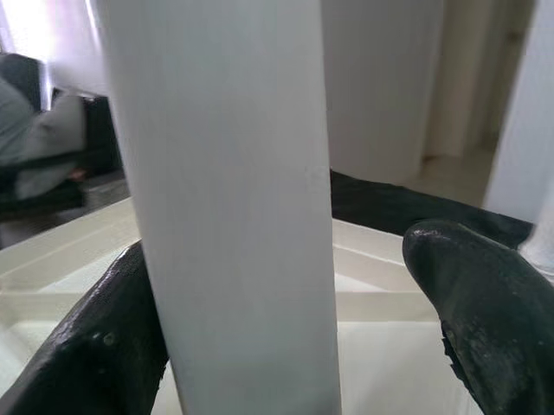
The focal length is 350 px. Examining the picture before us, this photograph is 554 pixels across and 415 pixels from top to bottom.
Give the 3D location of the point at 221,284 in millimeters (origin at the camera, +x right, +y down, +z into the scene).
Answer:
(-10, 14, 61)

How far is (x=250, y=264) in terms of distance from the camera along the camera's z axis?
6.0 centimetres

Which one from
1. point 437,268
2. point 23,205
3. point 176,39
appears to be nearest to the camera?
point 176,39

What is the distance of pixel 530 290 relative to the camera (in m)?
0.062

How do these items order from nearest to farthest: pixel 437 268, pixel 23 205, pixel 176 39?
pixel 176 39 → pixel 437 268 → pixel 23 205

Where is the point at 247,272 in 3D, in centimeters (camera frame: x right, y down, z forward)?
(-0.5, 1.2, 6.0)

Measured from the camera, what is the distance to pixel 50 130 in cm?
85.2

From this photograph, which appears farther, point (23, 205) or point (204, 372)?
point (23, 205)

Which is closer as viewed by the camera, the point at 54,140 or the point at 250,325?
the point at 250,325

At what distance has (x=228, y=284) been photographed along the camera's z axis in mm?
61

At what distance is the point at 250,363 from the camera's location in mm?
66

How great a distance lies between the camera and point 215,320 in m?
0.063

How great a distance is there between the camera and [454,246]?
7.8 centimetres

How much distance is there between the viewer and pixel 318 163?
6.5 centimetres

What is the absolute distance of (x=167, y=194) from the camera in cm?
5.9

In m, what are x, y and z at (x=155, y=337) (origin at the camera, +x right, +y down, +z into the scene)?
(-0.023, 0.026, 0.067)

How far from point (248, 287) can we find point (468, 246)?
49 mm

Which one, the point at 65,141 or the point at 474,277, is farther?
the point at 65,141

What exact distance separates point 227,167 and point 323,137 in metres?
0.020

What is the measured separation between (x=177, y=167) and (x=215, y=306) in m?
0.025

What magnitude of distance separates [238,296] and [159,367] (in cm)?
2.4

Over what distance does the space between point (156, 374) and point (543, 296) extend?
73 millimetres
